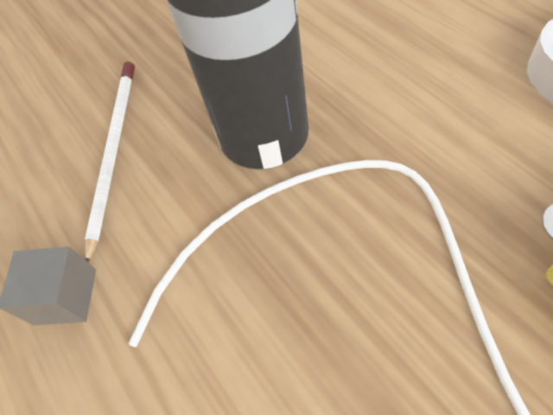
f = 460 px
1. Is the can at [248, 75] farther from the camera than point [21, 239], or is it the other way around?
point [21, 239]
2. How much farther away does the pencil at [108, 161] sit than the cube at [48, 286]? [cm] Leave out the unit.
6.1
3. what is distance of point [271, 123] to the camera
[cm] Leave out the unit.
22.7
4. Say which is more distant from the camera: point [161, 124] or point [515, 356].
point [161, 124]
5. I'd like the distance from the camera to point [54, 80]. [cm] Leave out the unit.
32.3
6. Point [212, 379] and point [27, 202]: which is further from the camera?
point [27, 202]
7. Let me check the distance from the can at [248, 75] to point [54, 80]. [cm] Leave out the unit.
19.3
